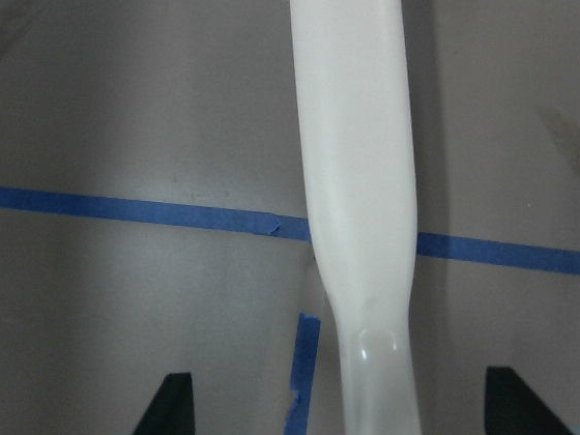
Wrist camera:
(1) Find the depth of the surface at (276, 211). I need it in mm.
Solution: 212 mm
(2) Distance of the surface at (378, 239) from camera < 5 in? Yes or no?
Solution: no
